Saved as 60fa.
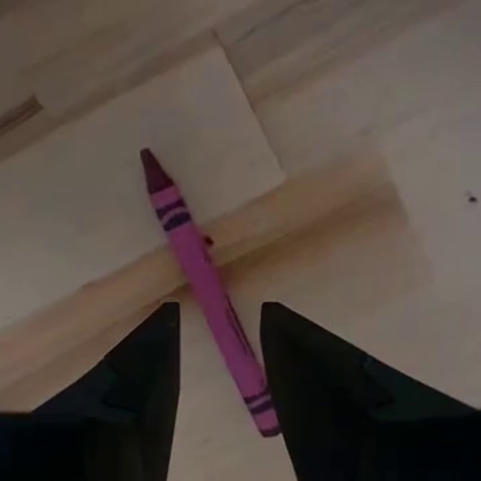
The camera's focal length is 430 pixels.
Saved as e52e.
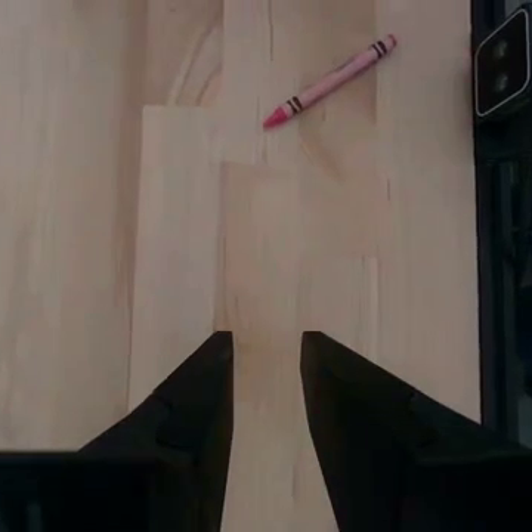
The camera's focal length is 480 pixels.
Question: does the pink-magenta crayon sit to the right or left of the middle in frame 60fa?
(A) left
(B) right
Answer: A

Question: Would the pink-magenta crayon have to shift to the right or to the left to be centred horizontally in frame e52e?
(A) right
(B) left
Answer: B

